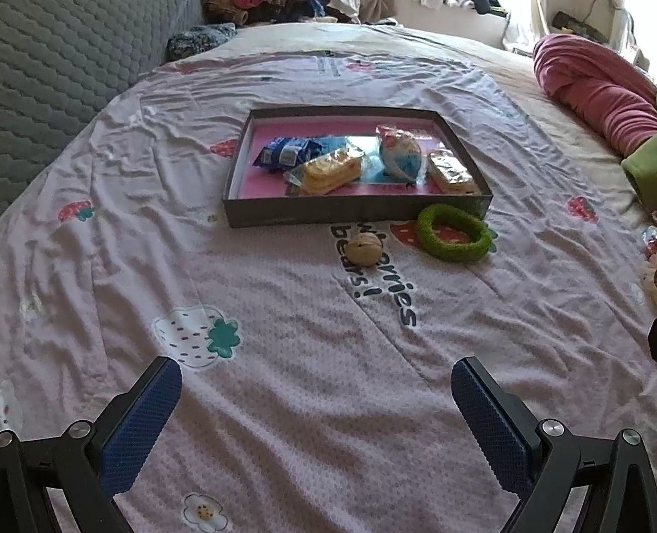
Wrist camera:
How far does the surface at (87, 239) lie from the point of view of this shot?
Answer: Approx. 30.7 centimetres
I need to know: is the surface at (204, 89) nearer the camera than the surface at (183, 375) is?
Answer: No
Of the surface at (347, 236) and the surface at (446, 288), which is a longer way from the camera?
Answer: The surface at (347, 236)
